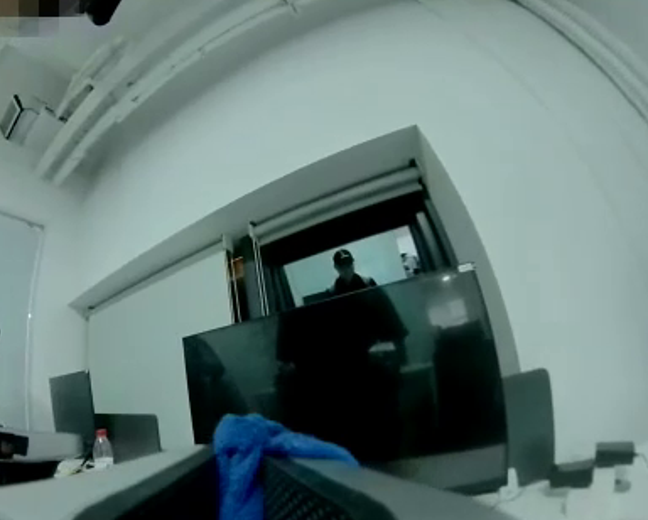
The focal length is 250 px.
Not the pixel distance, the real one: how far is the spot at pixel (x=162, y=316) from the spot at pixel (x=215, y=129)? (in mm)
Approx. 989 millimeters.
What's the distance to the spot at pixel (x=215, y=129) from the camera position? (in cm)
Approx. 119.1 centimeters.
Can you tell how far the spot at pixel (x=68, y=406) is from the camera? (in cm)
Approx. 64.5 centimeters.
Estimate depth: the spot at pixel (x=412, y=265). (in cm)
Approx. 109.2 centimeters.
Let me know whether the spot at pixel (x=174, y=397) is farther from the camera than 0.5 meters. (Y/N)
Y.
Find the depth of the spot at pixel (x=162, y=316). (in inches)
Approx. 41.3 inches.
